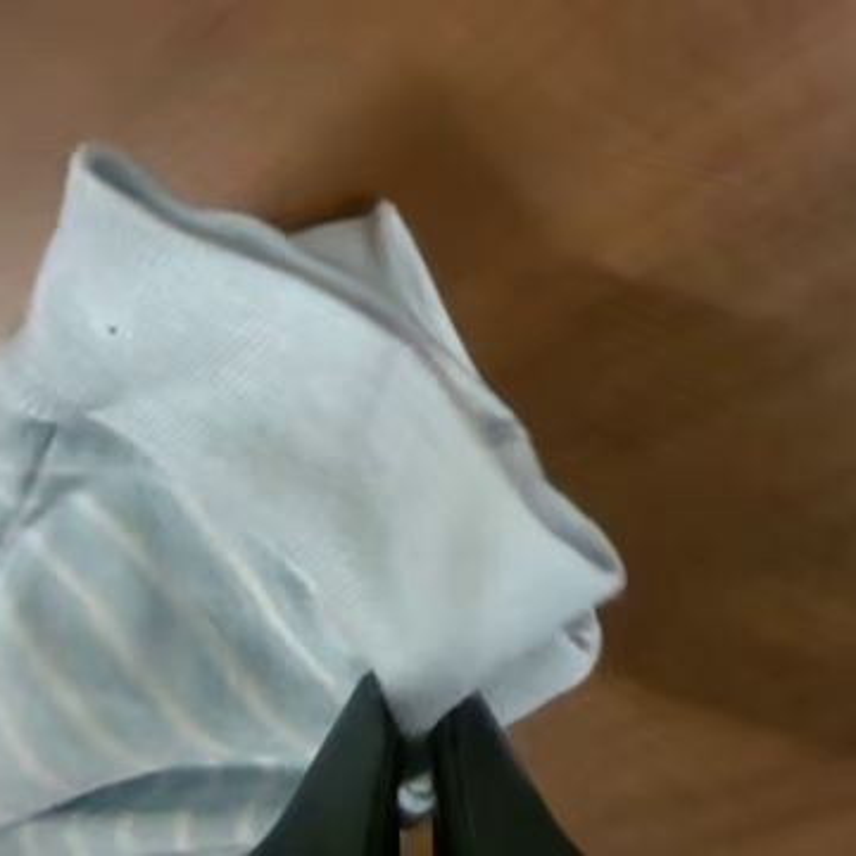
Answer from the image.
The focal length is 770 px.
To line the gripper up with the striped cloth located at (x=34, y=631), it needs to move sixty-six millimetres left.
